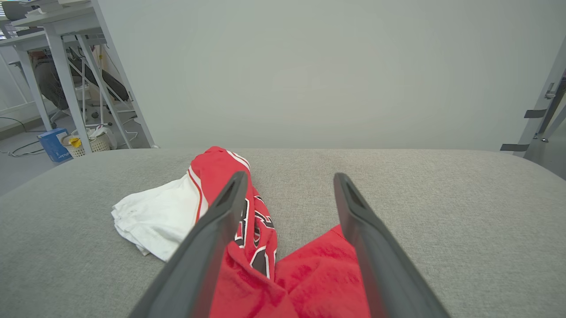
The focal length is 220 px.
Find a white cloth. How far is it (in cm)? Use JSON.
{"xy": [154, 214], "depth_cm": 26.8}
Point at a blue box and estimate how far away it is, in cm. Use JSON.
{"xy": [50, 138], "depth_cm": 125.7}
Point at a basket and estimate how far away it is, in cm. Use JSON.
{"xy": [99, 141], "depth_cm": 125.0}
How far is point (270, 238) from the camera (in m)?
0.207
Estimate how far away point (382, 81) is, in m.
0.514
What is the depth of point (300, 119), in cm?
61.1
